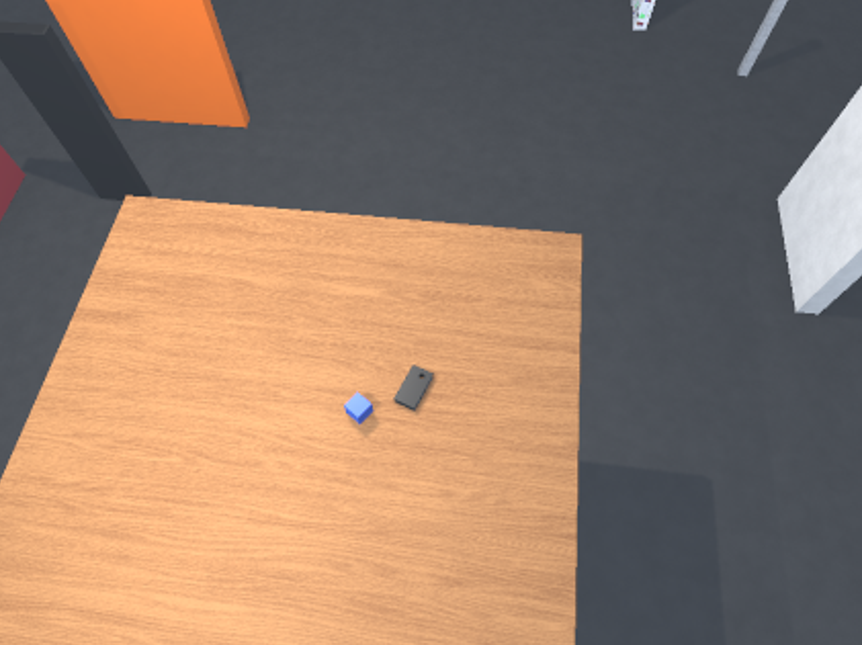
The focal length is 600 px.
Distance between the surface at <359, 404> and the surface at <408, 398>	8.8 centimeters
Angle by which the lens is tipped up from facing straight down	31°
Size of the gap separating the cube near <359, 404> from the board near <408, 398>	4.0 centimeters
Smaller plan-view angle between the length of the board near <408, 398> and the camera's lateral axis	64°
